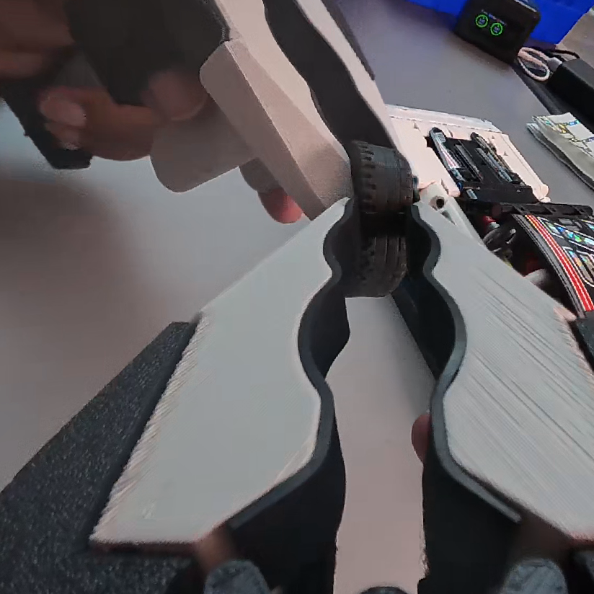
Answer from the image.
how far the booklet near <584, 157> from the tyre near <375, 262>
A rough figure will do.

Around 0.41 m, point to point.

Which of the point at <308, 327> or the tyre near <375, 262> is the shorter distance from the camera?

The point at <308, 327> is closer to the camera.

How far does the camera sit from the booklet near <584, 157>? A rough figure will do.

That's 0.47 m.

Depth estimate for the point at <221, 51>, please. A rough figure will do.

About 0.15 m from the camera.

